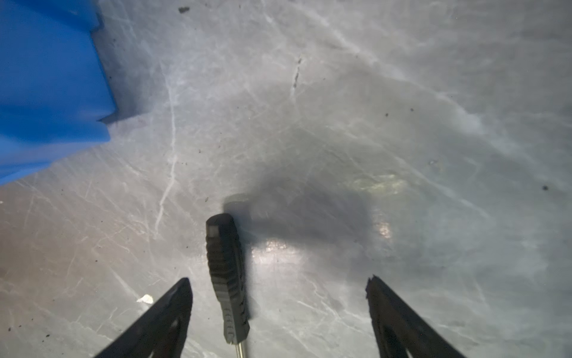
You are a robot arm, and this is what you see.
- estimated depth of the spot at (412, 208): 103 millimeters
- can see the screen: False
- screwdriver visible: True
